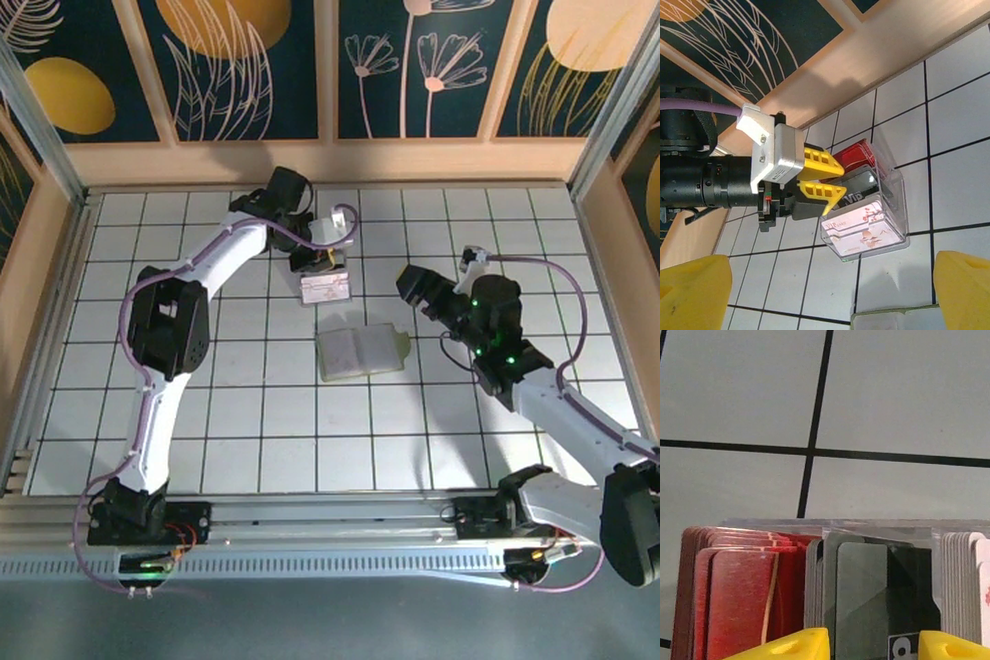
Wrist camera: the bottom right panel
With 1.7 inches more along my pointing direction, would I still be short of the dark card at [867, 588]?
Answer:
no
